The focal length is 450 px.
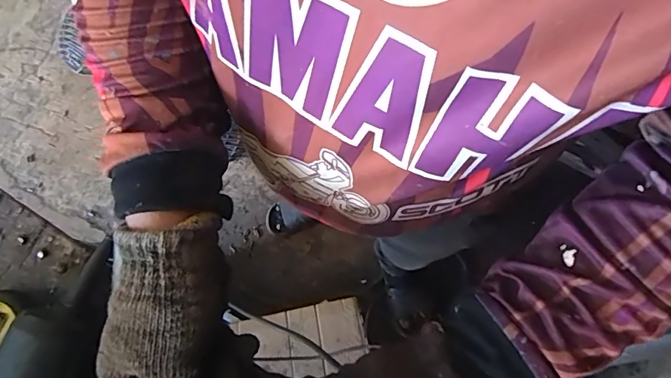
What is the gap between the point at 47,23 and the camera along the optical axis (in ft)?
4.693

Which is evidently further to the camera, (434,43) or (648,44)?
(434,43)

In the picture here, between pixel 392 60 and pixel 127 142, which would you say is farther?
pixel 127 142

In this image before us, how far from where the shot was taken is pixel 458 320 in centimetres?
29.8

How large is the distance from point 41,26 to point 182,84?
1518 mm

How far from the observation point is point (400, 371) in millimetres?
286

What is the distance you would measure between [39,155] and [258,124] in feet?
4.338

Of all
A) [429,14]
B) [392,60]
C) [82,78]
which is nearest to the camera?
[429,14]

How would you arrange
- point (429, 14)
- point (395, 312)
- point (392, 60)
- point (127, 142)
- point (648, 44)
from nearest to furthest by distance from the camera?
point (648, 44) → point (429, 14) → point (392, 60) → point (127, 142) → point (395, 312)

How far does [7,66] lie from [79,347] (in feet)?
4.887

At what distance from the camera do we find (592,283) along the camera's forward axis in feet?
0.856

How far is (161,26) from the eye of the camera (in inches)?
11.12

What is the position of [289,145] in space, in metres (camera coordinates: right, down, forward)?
(-0.031, -0.030, 0.294)

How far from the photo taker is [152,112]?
28.2 cm

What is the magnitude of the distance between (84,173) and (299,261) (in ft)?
2.266

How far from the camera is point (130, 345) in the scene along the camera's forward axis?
25.9cm

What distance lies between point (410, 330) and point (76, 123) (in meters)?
1.144

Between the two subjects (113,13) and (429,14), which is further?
(113,13)

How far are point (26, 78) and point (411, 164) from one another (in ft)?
5.183

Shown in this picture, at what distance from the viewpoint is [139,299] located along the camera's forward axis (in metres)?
0.262

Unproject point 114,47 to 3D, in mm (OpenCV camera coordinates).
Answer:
(-143, -92, 277)

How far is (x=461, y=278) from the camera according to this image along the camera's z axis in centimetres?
117.4

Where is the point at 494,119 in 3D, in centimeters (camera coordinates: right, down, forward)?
(7.3, -3.3, 21.1)
